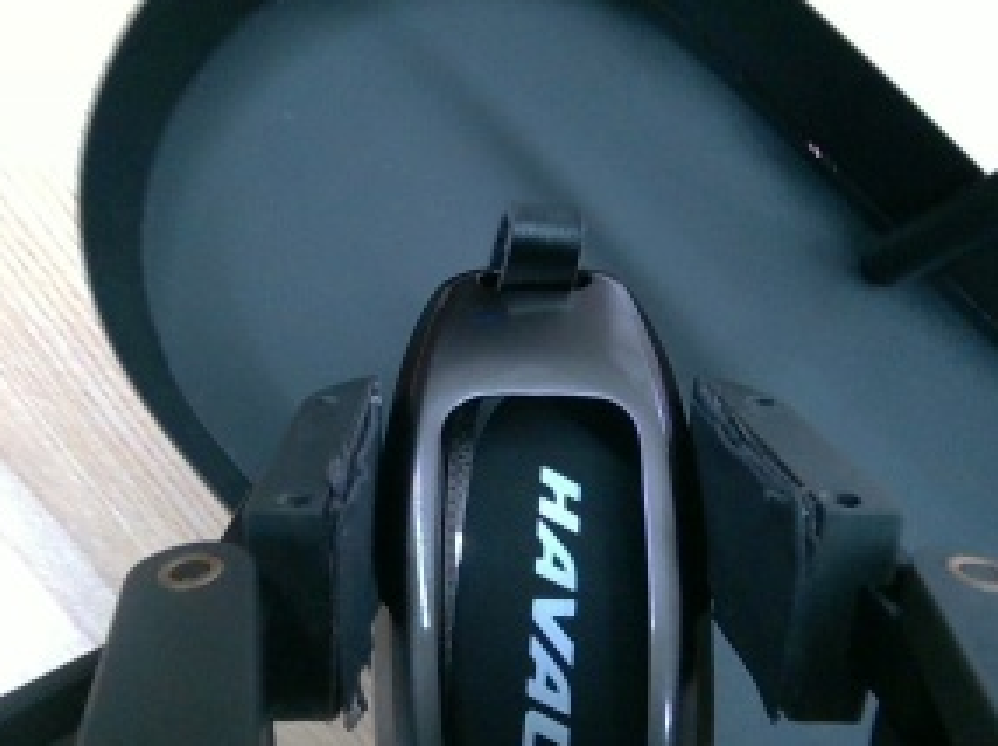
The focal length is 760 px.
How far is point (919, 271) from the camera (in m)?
0.170
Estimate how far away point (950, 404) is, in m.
0.176
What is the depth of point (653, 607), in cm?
8.4
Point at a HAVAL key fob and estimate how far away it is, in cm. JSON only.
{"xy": [541, 632], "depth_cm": 8.4}
